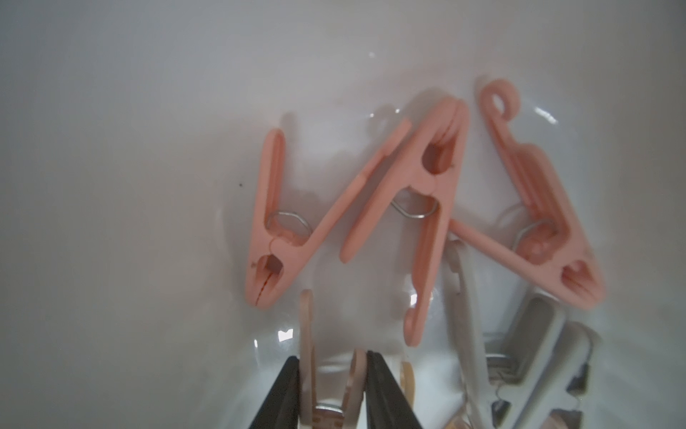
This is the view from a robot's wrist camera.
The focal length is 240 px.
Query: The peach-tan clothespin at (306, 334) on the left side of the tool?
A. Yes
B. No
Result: A
